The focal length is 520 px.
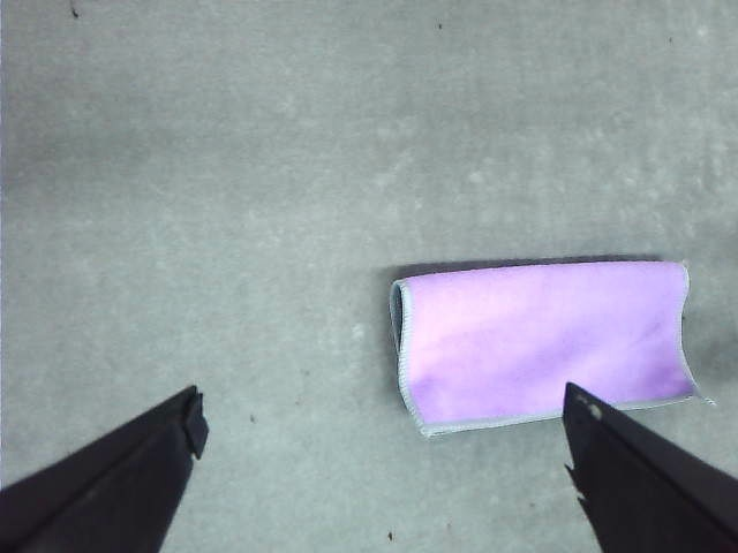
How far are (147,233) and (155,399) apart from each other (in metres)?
0.10

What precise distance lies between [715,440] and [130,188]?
0.51 metres

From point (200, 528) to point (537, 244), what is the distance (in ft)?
1.00

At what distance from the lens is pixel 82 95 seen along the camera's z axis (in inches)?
12.09

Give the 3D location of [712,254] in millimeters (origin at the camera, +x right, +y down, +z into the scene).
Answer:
(294, -19, 472)

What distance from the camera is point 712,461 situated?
46.0 cm

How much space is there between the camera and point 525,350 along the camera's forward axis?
38.4 centimetres

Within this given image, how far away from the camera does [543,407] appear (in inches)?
15.31

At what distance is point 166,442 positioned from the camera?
0.10 metres

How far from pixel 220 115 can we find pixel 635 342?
0.36 meters

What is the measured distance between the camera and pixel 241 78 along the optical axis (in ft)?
1.11

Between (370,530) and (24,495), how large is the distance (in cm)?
30.9

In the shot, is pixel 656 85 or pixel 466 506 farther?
pixel 656 85

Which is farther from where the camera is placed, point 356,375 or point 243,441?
point 356,375

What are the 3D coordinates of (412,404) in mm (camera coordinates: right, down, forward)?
(19, 85, 343)

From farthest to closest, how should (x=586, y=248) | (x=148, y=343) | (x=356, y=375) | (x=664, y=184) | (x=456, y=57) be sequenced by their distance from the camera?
1. (x=664, y=184)
2. (x=586, y=248)
3. (x=456, y=57)
4. (x=356, y=375)
5. (x=148, y=343)

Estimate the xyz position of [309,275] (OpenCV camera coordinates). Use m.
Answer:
(-0.049, 0.000, 0.347)

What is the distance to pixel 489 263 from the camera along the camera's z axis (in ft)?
1.29

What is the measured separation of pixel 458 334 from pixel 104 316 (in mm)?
221

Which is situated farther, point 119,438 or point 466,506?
point 466,506

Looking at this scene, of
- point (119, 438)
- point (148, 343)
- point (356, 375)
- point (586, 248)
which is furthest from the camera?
point (586, 248)

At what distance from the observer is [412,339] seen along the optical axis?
1.131 ft

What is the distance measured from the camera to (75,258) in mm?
301
